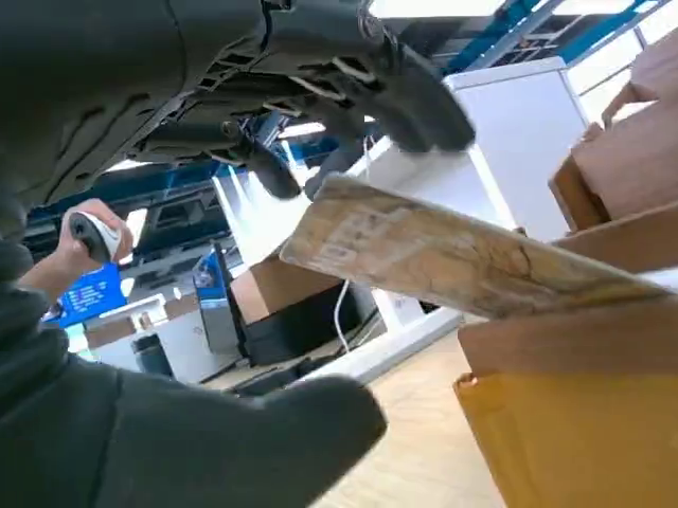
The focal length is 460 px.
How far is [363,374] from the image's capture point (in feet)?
1.359

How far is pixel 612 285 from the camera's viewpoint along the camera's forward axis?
3.46 inches

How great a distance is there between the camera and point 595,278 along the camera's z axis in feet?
0.285

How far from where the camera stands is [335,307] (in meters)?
1.028

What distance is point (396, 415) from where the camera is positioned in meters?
0.298

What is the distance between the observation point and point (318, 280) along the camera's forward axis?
103.3cm

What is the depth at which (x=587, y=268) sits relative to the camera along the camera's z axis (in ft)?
0.273

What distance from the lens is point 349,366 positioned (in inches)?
16.91
